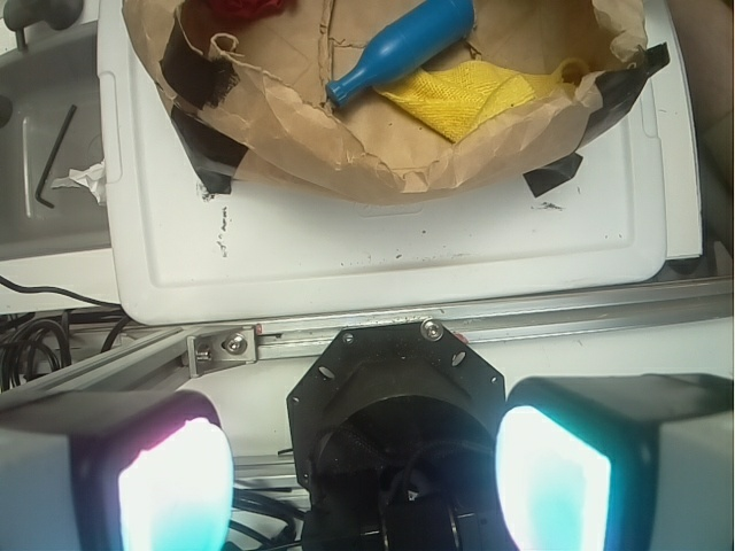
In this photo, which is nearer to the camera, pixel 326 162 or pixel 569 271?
pixel 326 162

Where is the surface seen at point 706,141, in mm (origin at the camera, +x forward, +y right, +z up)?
(273, 290, 113)

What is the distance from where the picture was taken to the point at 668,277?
280mm

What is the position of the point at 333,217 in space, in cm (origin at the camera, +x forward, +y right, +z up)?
(28.9, -1.2, 4.8)

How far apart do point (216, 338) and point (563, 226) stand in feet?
0.915

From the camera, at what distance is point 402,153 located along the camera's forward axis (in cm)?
28.5

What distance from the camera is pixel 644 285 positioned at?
28.2 centimetres

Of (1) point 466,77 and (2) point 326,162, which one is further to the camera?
(1) point 466,77

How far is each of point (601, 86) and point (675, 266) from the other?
0.212 m

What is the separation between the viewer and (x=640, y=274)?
0.279 metres

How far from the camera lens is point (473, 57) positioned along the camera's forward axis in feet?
0.886

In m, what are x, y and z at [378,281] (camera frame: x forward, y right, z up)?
(0.289, 0.022, -0.001)

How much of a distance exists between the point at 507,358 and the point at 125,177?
0.337m

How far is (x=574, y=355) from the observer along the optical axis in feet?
0.959

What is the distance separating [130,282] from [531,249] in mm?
318

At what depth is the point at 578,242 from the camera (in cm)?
28.1

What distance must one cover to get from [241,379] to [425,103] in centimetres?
25.7

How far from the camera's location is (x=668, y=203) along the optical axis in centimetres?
27.6

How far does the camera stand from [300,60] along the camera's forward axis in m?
0.286

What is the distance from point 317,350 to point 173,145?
0.199 m
